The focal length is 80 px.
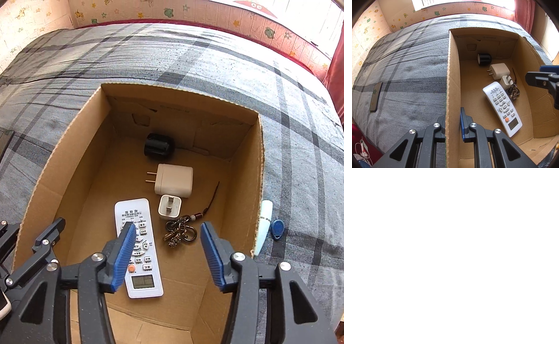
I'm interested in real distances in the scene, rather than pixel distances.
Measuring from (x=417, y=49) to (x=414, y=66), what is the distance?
0.126 m

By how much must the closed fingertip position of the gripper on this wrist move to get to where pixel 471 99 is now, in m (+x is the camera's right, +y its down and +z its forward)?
(0.041, -0.011, 0.055)

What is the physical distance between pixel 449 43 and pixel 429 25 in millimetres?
618

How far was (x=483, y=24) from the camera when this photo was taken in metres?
0.399

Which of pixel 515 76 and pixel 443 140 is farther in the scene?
pixel 515 76

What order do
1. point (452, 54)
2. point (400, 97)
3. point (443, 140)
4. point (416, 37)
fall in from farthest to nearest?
1. point (416, 37)
2. point (400, 97)
3. point (452, 54)
4. point (443, 140)

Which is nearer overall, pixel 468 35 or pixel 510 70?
pixel 468 35

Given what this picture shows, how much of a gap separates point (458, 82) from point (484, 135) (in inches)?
3.24

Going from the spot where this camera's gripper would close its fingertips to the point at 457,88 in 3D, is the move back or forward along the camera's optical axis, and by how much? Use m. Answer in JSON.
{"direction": "back", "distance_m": 0.022}

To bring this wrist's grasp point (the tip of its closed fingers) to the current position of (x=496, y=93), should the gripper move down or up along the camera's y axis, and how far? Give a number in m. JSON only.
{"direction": "up", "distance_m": 0.027}

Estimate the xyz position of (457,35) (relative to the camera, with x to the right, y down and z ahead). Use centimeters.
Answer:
(0.8, -14.0, 17.1)

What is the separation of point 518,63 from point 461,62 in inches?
7.67

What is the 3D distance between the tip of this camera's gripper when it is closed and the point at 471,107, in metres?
0.062

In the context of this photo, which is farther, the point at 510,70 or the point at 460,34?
the point at 510,70

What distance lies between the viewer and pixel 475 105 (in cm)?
17.8

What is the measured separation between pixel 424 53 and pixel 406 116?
26.3cm

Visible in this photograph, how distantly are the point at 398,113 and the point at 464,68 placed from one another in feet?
0.799

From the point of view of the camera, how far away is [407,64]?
0.941 feet

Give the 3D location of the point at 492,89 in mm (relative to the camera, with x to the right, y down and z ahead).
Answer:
(85, 0, 163)

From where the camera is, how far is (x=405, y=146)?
48 millimetres

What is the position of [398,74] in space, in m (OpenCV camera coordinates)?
(-0.234, -0.065, 0.270)

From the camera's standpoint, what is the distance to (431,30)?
0.428 m

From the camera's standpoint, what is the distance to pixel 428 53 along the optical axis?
29.5 cm

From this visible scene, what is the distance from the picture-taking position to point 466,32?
16.4 cm

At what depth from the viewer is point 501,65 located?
188 mm

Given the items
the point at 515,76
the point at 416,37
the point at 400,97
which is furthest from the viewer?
the point at 416,37

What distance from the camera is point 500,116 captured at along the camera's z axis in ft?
0.456
